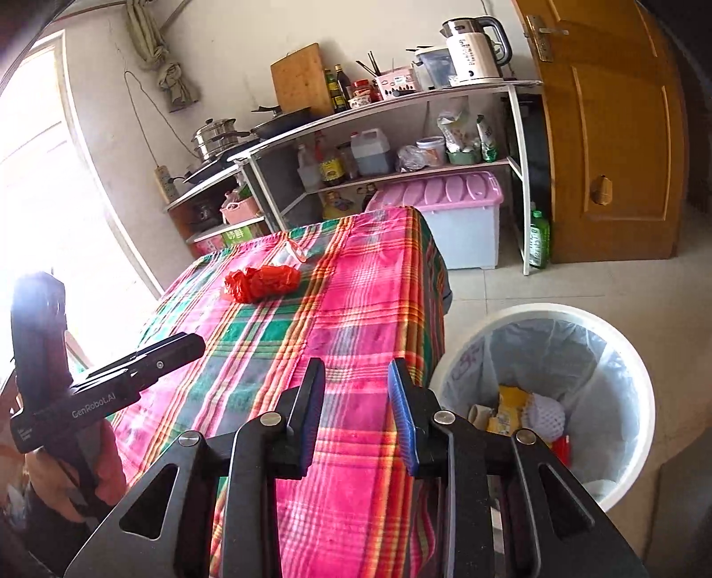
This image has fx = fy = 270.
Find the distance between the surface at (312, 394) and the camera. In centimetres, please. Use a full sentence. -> The surface at (312, 394) has a depth from the camera of 10 cm.
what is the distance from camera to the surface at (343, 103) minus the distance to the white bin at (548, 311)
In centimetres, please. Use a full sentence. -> Relative to the camera, the surface at (343, 103) is deeper than the white bin at (548, 311) by 79 cm.
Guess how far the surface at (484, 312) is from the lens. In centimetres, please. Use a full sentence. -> From the viewpoint of this photo, the surface at (484, 312) is 89 cm away.
